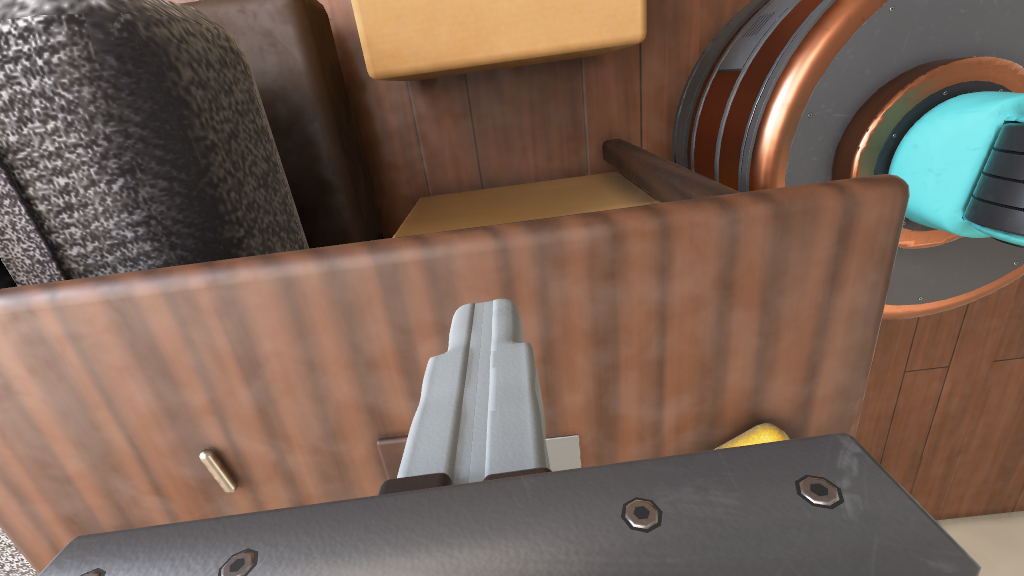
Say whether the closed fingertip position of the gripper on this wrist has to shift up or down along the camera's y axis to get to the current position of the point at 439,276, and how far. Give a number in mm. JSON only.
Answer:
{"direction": "up", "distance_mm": 23}

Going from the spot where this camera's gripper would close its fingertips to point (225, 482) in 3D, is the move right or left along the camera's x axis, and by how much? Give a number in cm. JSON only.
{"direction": "left", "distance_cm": 27.1}

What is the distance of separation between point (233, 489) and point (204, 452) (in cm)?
4.9

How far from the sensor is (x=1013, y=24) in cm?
61.7

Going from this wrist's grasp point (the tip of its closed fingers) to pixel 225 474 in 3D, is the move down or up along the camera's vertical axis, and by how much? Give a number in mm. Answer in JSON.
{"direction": "down", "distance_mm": 168}

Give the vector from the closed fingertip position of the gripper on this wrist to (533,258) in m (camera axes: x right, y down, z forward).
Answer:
(0.025, -0.037, 0.221)

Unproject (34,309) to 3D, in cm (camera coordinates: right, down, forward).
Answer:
(-39.4, 1.8, 38.0)

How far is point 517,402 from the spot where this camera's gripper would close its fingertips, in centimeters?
5.6

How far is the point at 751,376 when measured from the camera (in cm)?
42.5

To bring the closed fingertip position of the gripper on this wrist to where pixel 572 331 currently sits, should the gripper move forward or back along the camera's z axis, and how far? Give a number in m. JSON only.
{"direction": "forward", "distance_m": 0.249}

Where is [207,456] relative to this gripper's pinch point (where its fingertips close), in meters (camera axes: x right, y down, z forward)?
(-0.280, 0.146, 0.282)

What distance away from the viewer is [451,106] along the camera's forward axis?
1050 millimetres

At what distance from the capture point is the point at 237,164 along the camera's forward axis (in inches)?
23.76

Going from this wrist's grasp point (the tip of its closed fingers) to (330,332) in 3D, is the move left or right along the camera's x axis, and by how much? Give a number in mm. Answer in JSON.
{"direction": "left", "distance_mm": 149}

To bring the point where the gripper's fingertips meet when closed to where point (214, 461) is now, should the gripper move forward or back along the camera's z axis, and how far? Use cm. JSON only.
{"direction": "forward", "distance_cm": 28.7}

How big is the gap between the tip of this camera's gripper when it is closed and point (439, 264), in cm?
22.9

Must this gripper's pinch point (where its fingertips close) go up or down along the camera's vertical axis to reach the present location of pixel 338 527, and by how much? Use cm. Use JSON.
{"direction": "down", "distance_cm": 1.8}

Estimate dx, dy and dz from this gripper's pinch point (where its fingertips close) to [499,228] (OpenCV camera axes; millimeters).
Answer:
(-3, -61, 222)
